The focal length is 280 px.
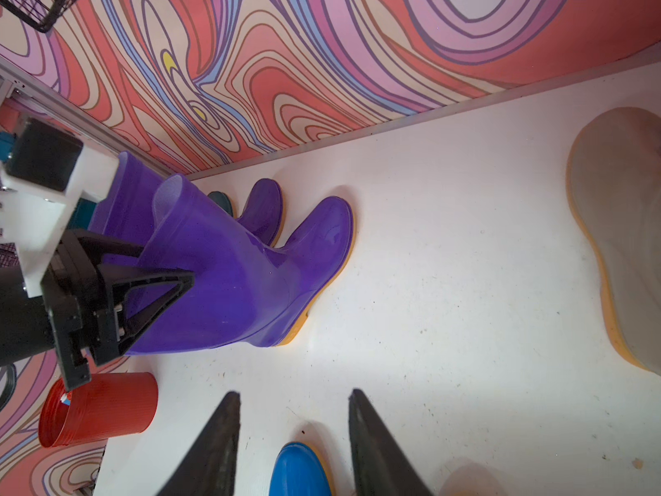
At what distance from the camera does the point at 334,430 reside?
1.220 feet

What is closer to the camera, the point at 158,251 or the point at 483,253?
the point at 158,251

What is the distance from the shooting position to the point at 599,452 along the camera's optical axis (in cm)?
28.1

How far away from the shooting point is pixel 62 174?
14.0cm

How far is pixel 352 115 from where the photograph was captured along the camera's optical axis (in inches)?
20.17

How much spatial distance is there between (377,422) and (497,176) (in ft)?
1.29

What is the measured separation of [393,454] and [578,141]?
15.94 inches

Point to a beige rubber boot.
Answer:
[651,257]

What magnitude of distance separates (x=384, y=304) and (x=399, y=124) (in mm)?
293

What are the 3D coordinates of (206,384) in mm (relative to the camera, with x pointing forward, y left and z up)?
(481, 228, -231)

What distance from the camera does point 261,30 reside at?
38.9cm

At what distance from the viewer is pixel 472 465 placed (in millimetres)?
310

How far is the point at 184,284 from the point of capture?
8.98 inches

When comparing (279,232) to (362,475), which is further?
(279,232)

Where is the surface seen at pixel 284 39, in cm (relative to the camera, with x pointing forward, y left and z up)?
(40.0, 7.0, 28.4)

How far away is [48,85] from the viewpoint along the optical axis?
492mm

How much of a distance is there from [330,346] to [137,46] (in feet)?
1.79

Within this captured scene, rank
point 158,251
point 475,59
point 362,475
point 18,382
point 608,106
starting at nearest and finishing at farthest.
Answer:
point 362,475 → point 158,251 → point 608,106 → point 475,59 → point 18,382
